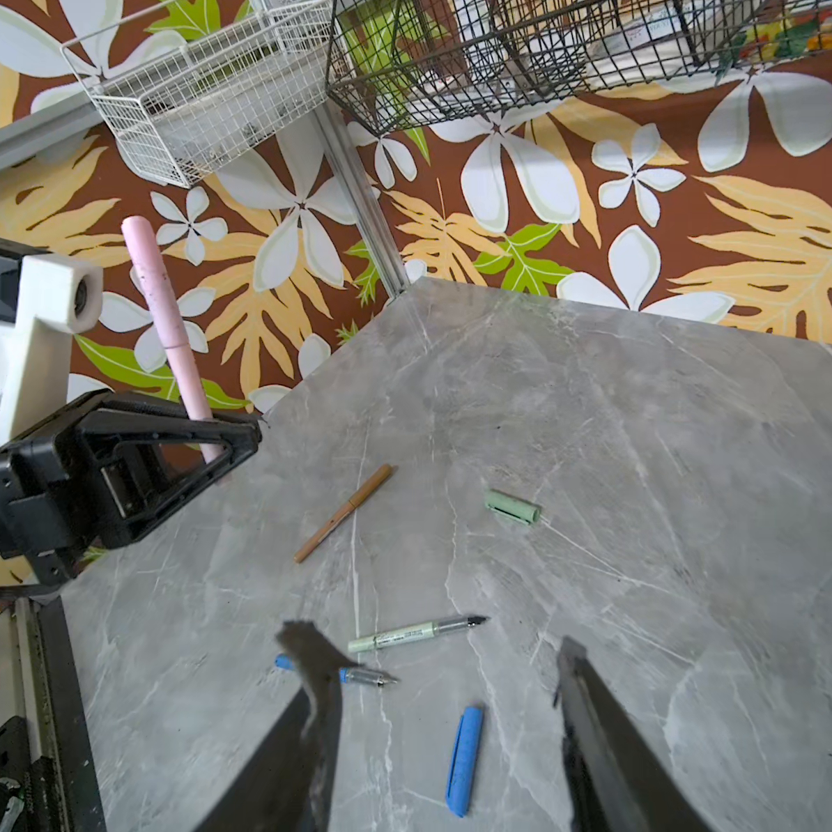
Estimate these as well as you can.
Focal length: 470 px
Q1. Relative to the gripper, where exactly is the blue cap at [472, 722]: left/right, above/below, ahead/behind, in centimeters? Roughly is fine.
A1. Right by 2 cm / down by 24 cm / forward by 14 cm

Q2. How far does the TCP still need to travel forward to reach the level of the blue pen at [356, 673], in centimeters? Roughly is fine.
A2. 20 cm

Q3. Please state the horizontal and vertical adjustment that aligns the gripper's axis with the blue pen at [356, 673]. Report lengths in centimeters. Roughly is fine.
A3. Left by 7 cm / down by 27 cm

